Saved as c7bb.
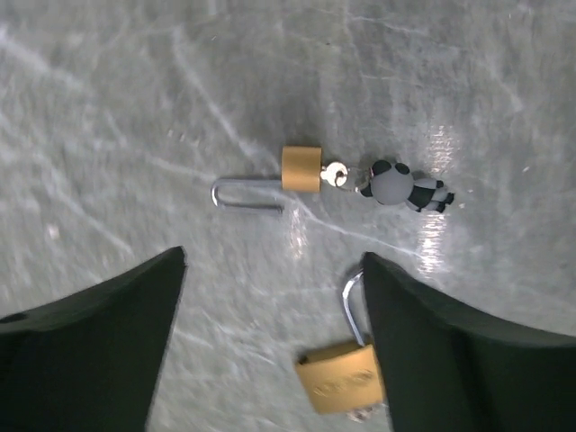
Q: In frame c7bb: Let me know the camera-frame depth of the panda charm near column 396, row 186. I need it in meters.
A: 0.221 m
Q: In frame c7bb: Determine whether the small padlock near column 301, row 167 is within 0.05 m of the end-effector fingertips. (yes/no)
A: no
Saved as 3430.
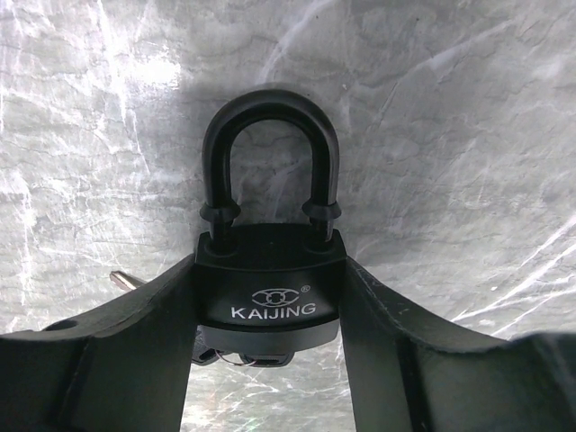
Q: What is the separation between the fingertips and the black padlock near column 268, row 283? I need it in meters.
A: 0.031 m
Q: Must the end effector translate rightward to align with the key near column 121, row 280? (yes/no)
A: no
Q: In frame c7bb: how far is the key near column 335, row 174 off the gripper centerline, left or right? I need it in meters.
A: 0.037 m right
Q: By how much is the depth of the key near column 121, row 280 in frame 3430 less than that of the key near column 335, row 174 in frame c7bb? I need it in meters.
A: 0.075 m
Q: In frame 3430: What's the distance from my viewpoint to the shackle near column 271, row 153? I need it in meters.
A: 0.116 m
